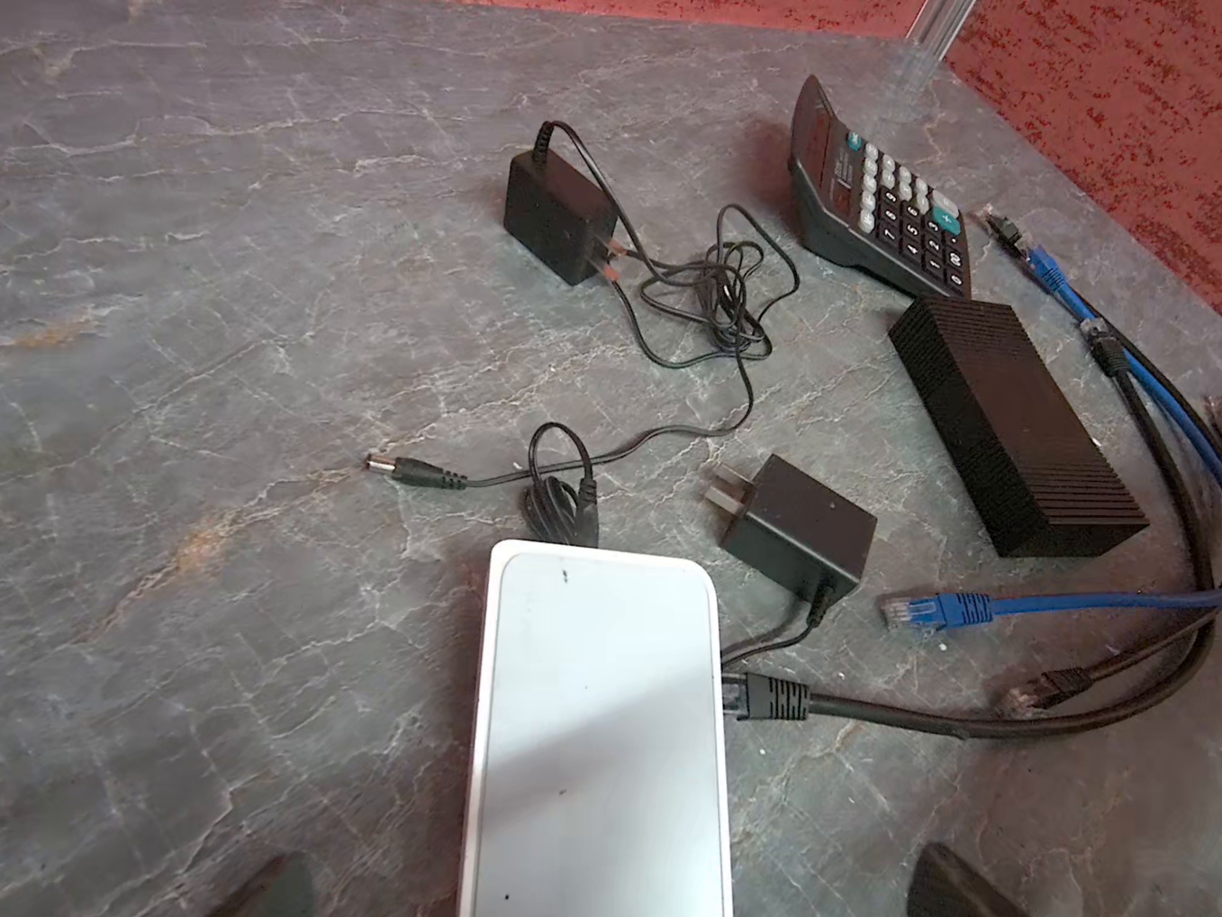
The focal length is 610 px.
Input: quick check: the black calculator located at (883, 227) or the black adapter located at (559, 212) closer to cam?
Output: Between the black calculator located at (883, 227) and the black adapter located at (559, 212), the one more in the foreground is the black adapter.
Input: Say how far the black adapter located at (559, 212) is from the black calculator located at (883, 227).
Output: The black adapter located at (559, 212) and the black calculator located at (883, 227) sit about 0.210 m from each other.
